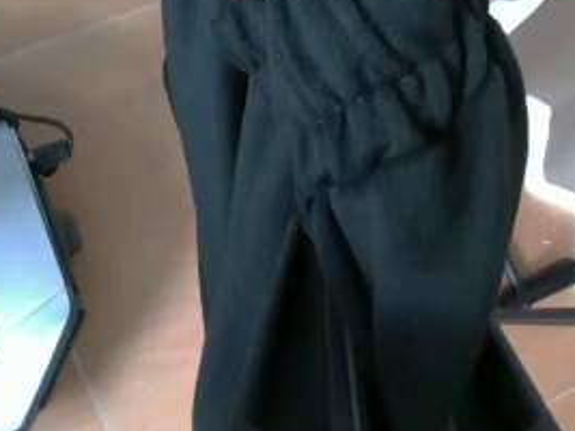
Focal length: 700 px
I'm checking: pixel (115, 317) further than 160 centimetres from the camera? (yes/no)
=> No
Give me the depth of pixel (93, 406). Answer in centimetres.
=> It's roughly 106.0 centimetres from the lens.
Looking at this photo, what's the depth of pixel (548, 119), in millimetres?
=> I'd say 1147 millimetres.
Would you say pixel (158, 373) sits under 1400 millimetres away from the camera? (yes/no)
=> Yes
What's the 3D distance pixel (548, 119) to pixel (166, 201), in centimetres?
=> I get 63.9 centimetres.
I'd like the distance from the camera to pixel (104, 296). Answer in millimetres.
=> Estimated at 1067 millimetres.
